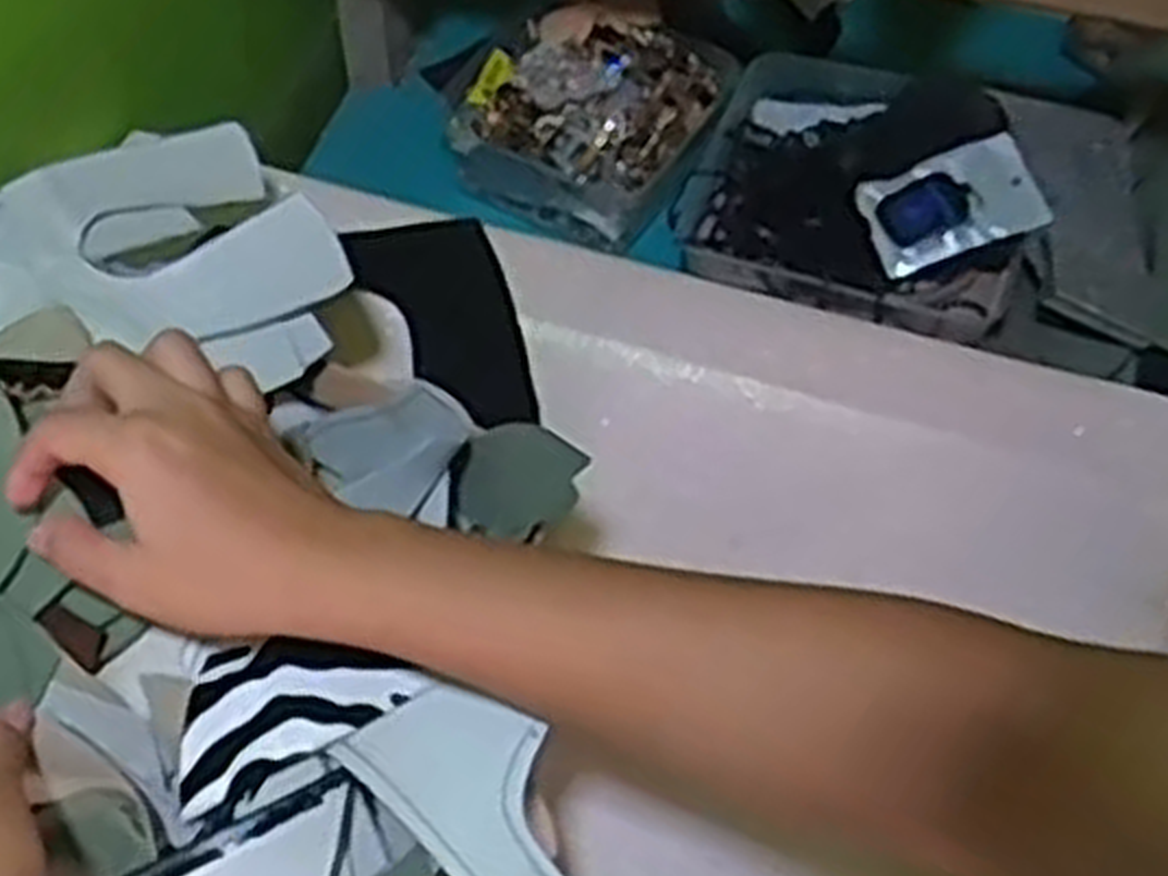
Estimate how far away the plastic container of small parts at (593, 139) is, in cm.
99.6
